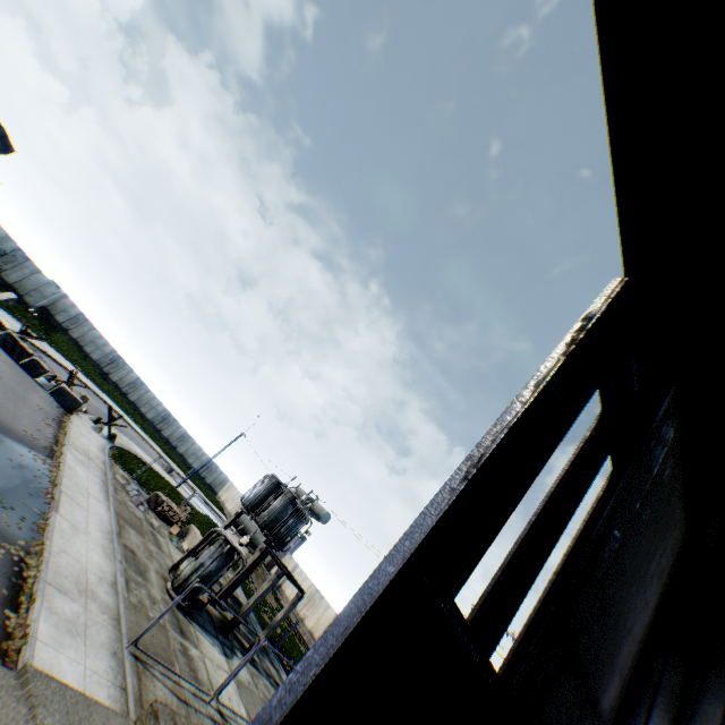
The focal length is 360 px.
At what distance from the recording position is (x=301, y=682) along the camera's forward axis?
301cm

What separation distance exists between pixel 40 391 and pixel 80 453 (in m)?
5.90

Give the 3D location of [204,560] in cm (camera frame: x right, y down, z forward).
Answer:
(-683, 854, 1566)

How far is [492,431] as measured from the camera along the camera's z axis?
438 centimetres

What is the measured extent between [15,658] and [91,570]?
4.61 m

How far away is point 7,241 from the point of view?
3412 centimetres

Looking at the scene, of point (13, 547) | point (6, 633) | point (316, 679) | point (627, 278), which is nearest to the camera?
point (316, 679)

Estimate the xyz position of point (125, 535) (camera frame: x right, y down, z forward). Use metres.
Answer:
(-10.15, 7.39, 15.51)

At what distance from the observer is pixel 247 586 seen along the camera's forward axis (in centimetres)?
2939

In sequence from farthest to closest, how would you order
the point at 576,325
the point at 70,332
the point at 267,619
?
the point at 70,332
the point at 267,619
the point at 576,325

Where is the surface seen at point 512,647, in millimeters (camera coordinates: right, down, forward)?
(2221, 4215, 5363)

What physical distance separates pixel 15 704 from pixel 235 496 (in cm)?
5672

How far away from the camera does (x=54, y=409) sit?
2083cm

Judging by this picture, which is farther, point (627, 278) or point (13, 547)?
point (13, 547)

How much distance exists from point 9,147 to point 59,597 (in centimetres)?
2536

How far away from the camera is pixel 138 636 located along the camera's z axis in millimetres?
9953

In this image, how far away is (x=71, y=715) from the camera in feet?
21.4

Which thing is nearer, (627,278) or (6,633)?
(627,278)

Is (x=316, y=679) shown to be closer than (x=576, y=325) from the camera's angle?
Yes

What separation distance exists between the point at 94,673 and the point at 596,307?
12.6 m

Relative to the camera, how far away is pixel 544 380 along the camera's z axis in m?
4.71

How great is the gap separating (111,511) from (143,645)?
295 inches

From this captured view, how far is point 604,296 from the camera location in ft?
18.6
